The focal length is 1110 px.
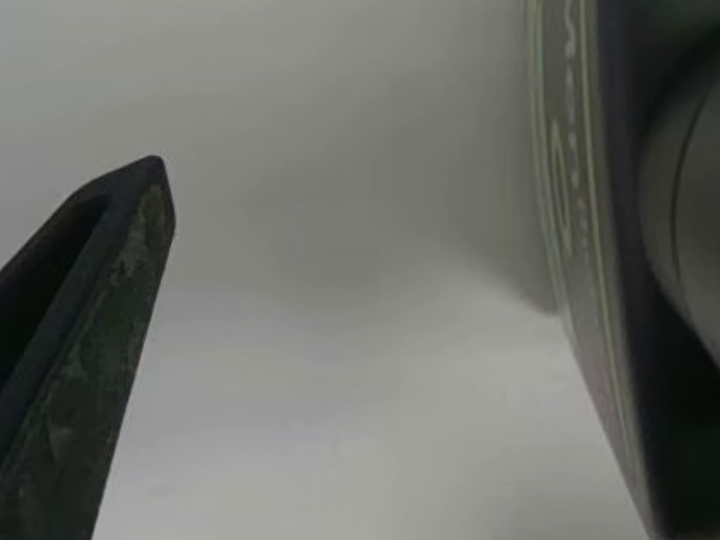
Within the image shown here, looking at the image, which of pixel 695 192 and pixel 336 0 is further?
pixel 336 0

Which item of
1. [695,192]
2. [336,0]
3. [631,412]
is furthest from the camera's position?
[336,0]

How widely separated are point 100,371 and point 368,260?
0.323 ft

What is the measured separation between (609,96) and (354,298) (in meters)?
0.114

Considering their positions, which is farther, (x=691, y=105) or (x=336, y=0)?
(x=336, y=0)

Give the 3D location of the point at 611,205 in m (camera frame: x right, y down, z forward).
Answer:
(0.021, -0.005, 0.090)

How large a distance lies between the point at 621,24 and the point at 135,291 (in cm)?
5.7

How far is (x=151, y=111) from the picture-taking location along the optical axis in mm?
197

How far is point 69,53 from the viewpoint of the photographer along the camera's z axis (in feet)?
0.645

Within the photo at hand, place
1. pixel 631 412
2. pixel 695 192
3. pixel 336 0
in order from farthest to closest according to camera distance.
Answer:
1. pixel 336 0
2. pixel 631 412
3. pixel 695 192

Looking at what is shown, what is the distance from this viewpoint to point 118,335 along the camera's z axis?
4.27 inches

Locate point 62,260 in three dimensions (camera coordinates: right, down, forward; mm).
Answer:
(-27, -1, 107)

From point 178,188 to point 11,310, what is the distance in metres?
0.101

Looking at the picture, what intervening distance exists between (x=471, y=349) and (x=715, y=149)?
5.42 inches

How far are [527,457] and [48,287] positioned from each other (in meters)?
0.117

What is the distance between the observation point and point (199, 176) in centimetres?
19.8

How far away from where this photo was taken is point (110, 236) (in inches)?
4.30

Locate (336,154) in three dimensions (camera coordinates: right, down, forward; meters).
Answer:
(-0.004, -0.020, 0.195)

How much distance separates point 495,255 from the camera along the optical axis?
0.195 metres

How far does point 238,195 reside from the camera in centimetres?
19.8

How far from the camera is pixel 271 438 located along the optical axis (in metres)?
0.203

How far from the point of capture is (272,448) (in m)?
0.203
